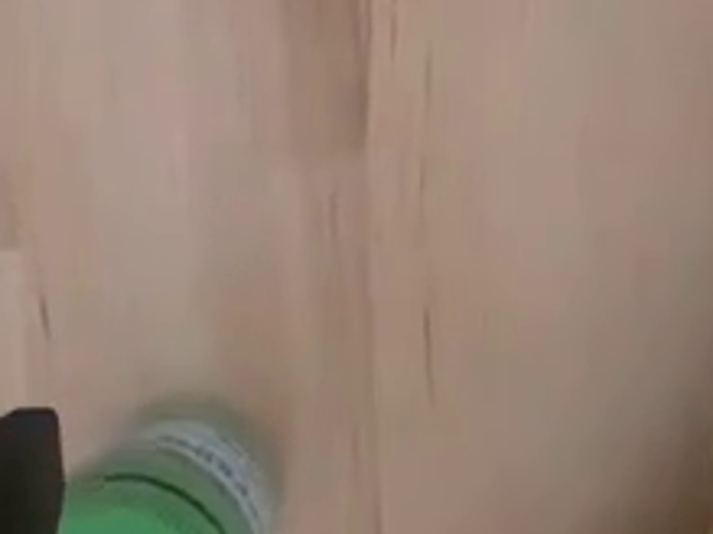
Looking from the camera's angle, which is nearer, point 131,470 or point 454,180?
point 131,470

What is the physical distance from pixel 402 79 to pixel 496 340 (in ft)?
0.234

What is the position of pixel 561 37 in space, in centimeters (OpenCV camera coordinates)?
(5.2, -5.9, 27.2)

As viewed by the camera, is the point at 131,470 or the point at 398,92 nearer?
the point at 131,470

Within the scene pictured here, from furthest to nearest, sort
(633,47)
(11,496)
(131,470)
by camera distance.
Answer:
(633,47), (131,470), (11,496)

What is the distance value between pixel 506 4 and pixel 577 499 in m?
0.129

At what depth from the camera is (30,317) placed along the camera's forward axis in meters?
0.275

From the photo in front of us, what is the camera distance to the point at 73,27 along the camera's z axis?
27.2 centimetres

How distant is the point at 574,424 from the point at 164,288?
0.112 metres

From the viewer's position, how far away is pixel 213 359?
0.903 ft

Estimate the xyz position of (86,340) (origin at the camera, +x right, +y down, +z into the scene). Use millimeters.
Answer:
(-72, 19, 275)

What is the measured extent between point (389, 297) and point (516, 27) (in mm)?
76

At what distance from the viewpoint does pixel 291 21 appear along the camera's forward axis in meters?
0.272

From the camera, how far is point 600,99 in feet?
0.893

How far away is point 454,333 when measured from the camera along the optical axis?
0.275m

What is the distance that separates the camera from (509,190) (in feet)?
0.896

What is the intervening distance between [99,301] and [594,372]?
0.427 feet

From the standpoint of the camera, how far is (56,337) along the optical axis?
0.903ft

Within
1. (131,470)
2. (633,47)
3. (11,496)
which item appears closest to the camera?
(11,496)

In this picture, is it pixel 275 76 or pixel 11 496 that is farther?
pixel 275 76

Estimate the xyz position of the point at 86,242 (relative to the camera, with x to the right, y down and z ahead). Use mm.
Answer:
(-71, -6, 274)

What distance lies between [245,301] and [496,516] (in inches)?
3.39

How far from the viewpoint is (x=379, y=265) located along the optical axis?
0.899 feet
